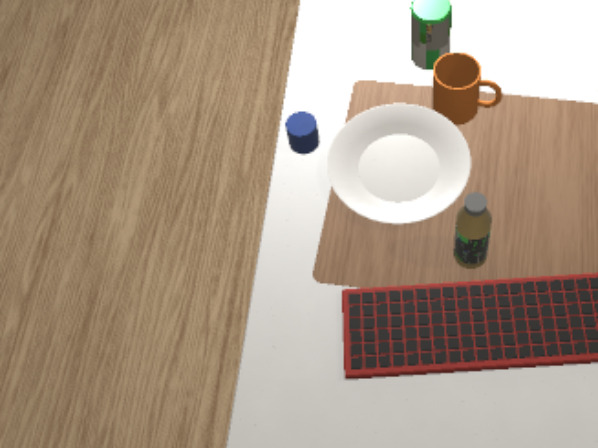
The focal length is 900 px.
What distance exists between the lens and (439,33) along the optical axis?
54.91 inches

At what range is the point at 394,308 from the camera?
1.25m

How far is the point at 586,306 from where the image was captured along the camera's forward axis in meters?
1.22

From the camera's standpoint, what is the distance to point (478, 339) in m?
1.22

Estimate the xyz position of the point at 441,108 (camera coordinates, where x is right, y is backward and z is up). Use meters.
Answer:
(0.225, -1.394, 0.181)

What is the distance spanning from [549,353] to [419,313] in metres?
0.18

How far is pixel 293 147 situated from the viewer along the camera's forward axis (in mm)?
1413

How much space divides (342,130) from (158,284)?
1.11m

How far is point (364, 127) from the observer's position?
4.645 ft

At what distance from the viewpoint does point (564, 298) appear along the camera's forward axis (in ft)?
4.05

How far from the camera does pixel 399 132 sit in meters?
1.41

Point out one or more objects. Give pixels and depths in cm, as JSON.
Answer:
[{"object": "mug", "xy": [459, 101], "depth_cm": 136.1}, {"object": "plate", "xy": [399, 163], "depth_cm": 138.7}, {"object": "can", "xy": [430, 30], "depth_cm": 138.5}, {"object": "cylinder", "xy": [302, 132], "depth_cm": 138.1}]

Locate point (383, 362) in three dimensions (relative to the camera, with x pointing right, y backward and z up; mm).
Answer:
(115, -1218, -187)
